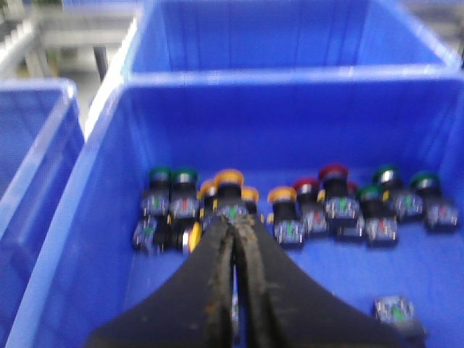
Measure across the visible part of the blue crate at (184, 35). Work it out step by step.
Actual span: about 42.6 cm
Opposite edges: (134, 38), (430, 32)
Apparent span = sqrt((430 - 134)^2 + (38 - 32)^2) = 296 px
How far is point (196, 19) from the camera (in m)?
0.69
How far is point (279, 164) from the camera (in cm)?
51.1
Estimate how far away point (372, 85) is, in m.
0.43
